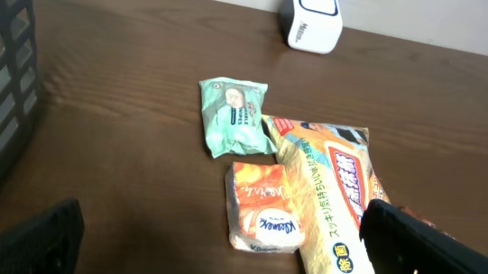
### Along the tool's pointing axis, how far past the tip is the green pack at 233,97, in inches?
I'd say 8.7 inches.

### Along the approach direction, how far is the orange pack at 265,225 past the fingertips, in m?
0.094 metres more.

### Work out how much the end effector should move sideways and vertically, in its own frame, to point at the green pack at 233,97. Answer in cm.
It's 1.4 centimetres to the right and 5.3 centimetres down in the gripper's frame.

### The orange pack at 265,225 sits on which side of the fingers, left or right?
Hmm, right.

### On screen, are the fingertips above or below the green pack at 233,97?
In the 2D image, the fingertips are below the green pack at 233,97.

